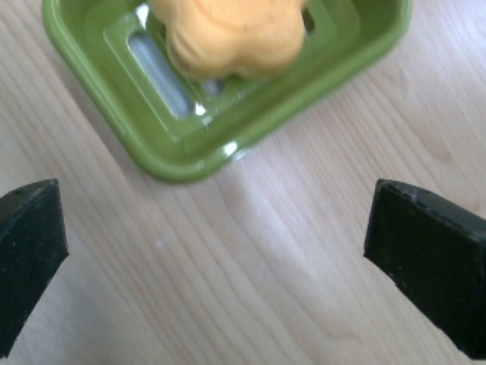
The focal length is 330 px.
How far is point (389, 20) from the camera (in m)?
0.122
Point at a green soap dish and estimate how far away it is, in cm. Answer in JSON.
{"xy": [184, 123], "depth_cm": 14.8}
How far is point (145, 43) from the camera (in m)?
0.143
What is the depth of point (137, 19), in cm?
14.1
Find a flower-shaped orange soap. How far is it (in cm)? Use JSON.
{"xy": [239, 37], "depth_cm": 11.4}
